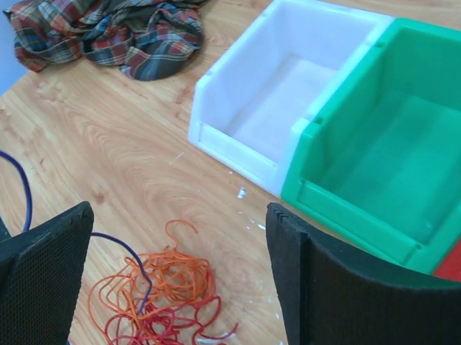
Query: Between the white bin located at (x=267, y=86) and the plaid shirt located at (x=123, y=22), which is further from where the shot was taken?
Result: plaid shirt
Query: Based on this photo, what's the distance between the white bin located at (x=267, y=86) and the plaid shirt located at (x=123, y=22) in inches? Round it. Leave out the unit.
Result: 9
